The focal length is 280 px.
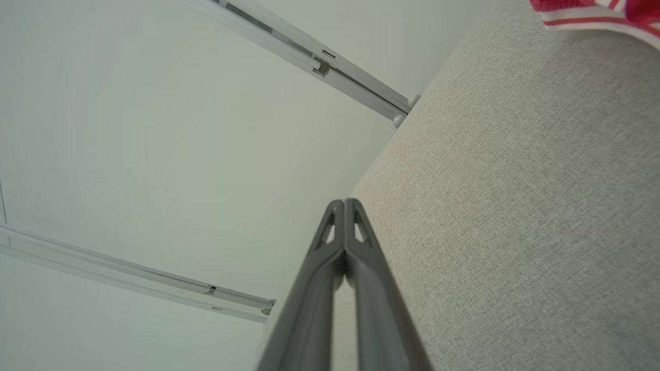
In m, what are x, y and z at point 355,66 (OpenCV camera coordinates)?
(0.065, -0.309, 0.714)

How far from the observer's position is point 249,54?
2.296 feet

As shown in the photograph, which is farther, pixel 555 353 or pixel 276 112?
pixel 276 112

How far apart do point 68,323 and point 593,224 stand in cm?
130.1

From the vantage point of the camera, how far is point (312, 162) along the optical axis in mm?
874

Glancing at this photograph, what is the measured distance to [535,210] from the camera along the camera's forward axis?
0.630 ft

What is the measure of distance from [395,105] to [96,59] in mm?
799

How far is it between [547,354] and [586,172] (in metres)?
0.12

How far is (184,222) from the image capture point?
1011 mm

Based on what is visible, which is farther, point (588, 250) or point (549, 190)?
point (549, 190)

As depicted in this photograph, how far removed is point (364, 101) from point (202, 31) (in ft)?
1.46

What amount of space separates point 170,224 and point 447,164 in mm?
1023

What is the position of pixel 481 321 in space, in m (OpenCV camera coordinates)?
(0.108, 0.097, 0.194)

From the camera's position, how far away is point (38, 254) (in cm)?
99.9

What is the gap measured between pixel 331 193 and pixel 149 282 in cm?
83.4

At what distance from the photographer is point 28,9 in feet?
2.06

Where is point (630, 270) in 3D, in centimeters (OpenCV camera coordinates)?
(15.8, 4.5, 13.6)

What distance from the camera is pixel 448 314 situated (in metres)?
0.22

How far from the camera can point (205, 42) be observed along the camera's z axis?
68.3 cm

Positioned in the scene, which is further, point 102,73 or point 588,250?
point 102,73

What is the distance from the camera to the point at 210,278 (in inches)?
46.58

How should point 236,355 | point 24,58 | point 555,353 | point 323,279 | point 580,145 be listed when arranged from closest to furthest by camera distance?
point 323,279 → point 555,353 → point 580,145 → point 24,58 → point 236,355

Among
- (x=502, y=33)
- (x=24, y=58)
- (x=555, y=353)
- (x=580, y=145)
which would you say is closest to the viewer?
(x=555, y=353)
